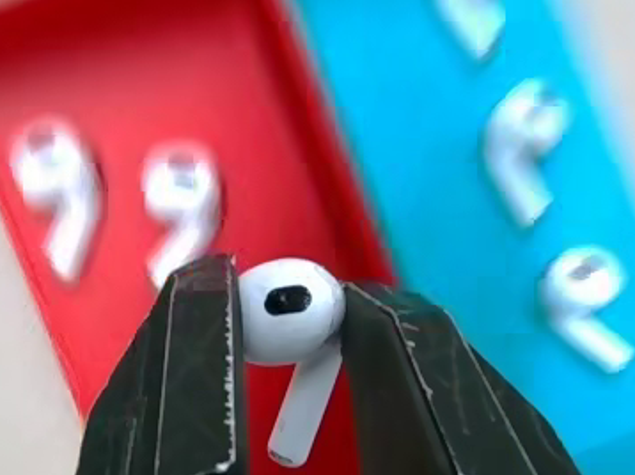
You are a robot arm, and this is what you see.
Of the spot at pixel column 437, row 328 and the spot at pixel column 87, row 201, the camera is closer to the spot at pixel column 437, row 328.
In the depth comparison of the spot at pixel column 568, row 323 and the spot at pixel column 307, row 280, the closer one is the spot at pixel column 307, row 280.
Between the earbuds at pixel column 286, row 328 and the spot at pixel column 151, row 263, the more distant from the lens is the spot at pixel column 151, row 263.
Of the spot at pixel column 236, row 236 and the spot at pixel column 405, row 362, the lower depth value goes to the spot at pixel column 405, row 362.
